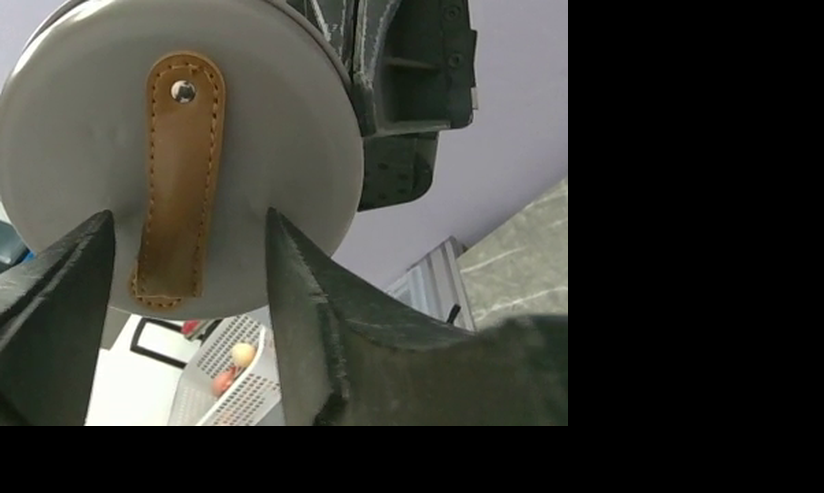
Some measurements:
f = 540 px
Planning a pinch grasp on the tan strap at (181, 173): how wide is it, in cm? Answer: 1.7
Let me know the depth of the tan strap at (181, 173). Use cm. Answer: 13.3
